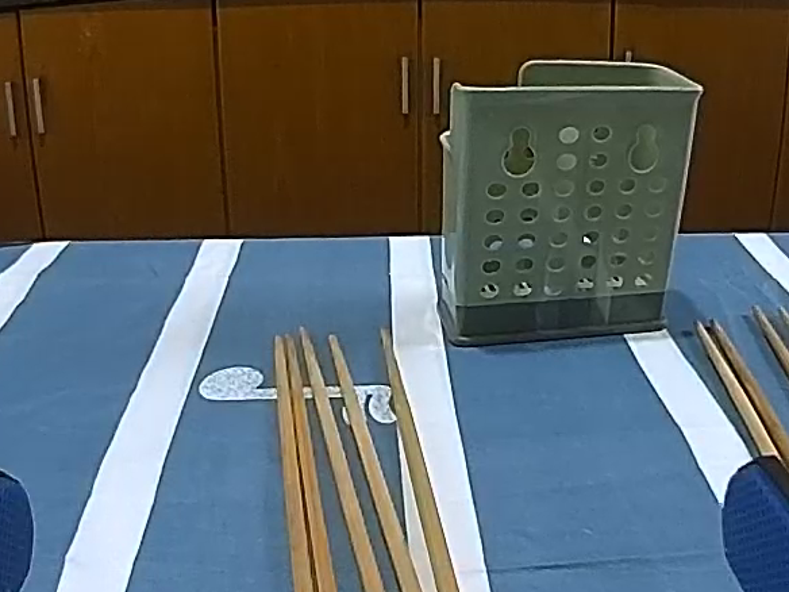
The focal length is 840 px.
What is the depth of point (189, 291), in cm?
51.1
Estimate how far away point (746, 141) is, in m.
1.642
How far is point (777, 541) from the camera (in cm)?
9.5
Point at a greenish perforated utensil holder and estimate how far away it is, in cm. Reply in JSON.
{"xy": [565, 168], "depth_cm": 41.7}
